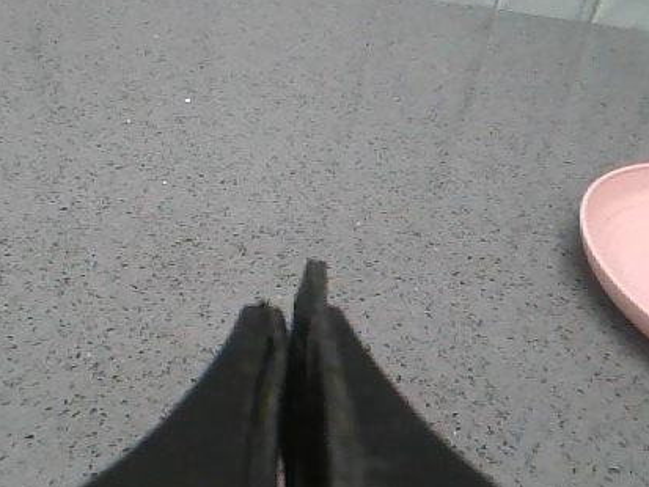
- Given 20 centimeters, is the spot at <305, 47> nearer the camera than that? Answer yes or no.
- no
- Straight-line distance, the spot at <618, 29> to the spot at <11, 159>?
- around 590 millimeters
